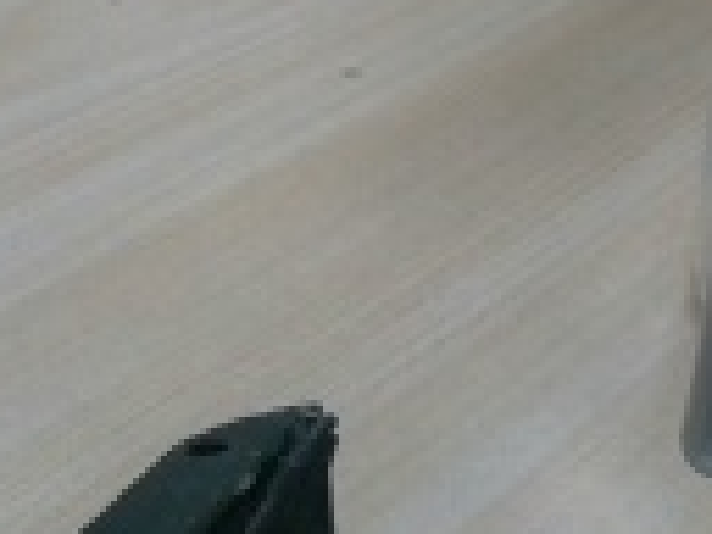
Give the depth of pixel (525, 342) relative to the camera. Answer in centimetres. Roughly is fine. 19 cm
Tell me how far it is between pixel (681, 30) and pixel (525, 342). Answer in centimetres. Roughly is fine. 10 cm
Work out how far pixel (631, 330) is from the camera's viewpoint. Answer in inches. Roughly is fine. 8 in
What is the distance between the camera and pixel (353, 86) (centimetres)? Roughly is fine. 25 cm
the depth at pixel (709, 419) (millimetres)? 139 mm
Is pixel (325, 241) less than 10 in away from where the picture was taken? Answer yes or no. Yes
